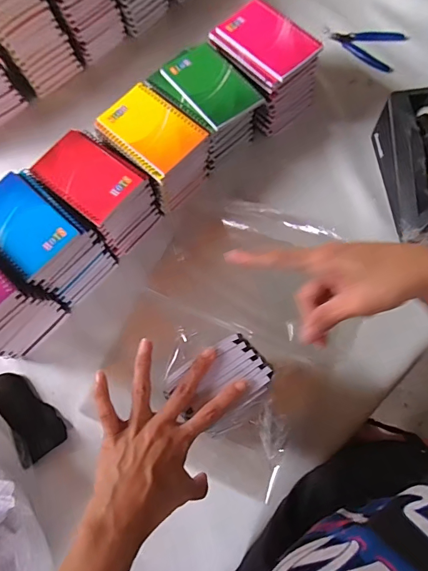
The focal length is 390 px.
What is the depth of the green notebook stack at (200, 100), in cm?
58.1
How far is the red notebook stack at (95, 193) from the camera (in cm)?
54.4
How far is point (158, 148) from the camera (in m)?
0.512
